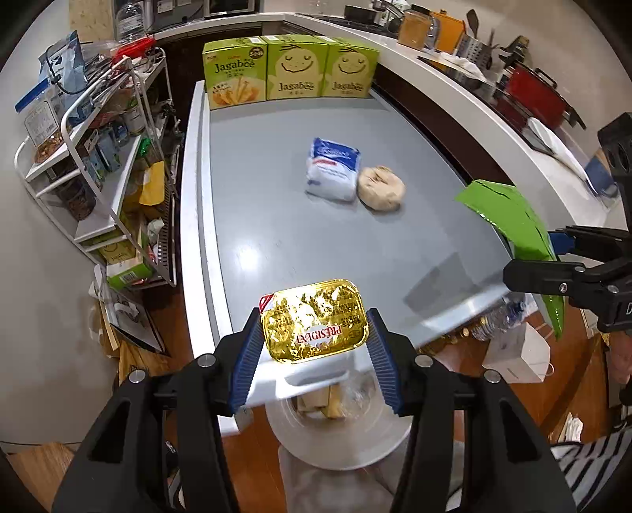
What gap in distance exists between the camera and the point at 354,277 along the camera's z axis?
0.21 meters

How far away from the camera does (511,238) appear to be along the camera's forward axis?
0.307 ft

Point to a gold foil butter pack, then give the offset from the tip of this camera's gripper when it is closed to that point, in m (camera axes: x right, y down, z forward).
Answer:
(314,321), offset (0.001, -0.006, -0.022)

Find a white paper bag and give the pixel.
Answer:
(518, 351)

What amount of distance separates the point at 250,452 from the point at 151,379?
88.1cm

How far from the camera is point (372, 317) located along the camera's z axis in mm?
107

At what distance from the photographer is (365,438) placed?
15.00 inches

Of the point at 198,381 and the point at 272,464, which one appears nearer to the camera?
the point at 198,381

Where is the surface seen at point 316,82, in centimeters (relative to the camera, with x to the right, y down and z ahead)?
(0.6, -31.5, 35.3)

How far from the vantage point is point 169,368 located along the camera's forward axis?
0.68 meters

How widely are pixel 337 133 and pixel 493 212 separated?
0.916ft

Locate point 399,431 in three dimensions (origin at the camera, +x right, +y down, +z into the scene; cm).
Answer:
(15.7, 31.6, 33.8)

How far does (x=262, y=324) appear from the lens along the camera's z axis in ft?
0.35

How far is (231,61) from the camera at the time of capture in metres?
0.27

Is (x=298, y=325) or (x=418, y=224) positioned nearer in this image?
(x=298, y=325)

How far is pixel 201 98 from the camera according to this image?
0.33 meters

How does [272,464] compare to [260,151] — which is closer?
[260,151]

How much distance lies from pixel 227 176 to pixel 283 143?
94mm

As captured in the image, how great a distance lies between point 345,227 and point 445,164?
0.764ft

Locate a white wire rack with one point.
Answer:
[99,158]

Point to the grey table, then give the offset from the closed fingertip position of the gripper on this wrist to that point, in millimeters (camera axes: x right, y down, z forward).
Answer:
(277,237), offset (-34, -54, 96)

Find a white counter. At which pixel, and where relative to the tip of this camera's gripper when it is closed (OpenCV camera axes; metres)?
(454,99), offset (0.200, -0.259, 0.114)

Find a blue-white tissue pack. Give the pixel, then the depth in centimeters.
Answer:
(334, 170), 23.7 centimeters
